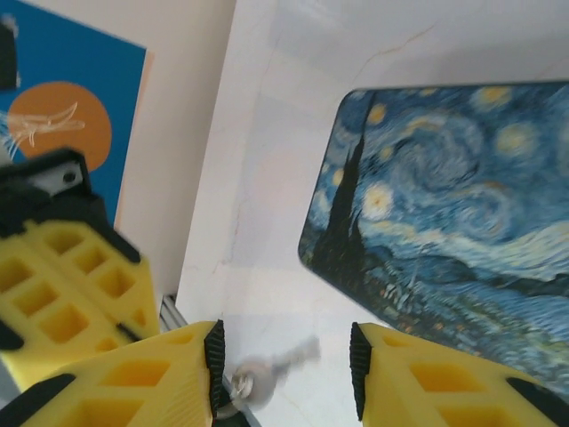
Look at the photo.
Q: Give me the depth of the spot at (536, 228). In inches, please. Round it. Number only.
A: 5
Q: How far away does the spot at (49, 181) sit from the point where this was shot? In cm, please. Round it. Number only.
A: 15
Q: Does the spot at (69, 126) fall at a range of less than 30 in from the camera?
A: Yes
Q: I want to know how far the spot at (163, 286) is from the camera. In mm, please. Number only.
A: 754
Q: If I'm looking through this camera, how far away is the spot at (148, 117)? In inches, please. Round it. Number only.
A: 27
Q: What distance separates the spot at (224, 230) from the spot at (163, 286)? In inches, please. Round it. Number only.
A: 11
